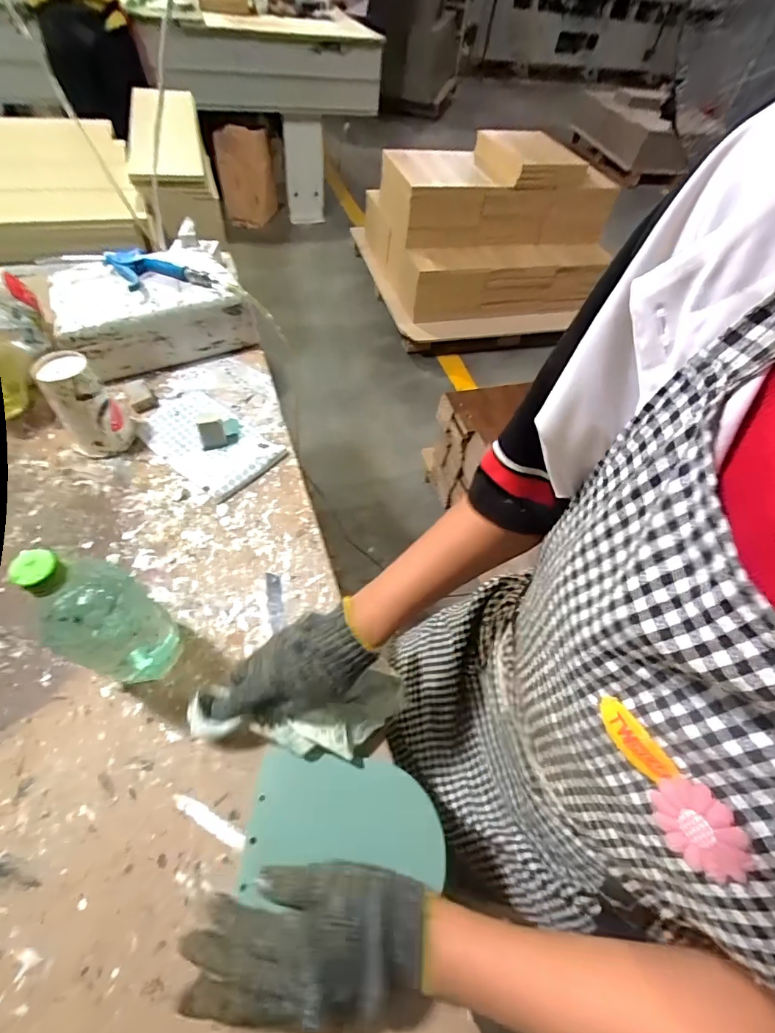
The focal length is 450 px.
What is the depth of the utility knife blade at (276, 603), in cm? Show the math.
Edges: (271, 573), (278, 632)
Real size ≈ 6.9 cm
Apparent size = sqrt((278 - 271)^2 + (632 - 573)^2) = 59 px
Depth = focal length * real size / apparent size = 450 * 6.9 / 59 = 52.6 cm
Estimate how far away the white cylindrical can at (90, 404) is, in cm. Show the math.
Edges: (51, 352), (119, 455)
Real size ≈ 16.8 cm
Apparent size = sqrt((119 - 51)^2 + (455 - 352)^2) = 123 px
Depth = focal length * real size / apparent size = 450 * 16.8 / 123 = 61.5 cm
